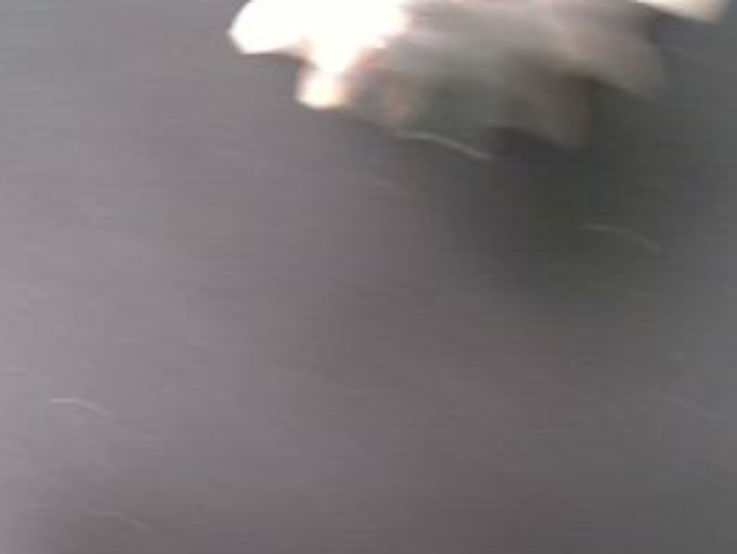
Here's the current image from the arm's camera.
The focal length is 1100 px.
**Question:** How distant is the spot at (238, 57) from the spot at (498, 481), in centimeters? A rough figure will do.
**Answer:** About 6 centimeters

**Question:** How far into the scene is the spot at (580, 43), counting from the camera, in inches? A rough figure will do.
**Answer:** About 5 inches

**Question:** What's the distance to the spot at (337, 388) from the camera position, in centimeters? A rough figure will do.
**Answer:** About 13 centimeters

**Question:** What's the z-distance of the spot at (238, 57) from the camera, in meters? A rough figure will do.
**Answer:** About 0.12 meters

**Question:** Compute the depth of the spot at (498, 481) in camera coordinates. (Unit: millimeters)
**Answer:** About 131 millimeters

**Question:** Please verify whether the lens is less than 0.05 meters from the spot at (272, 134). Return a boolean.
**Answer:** False

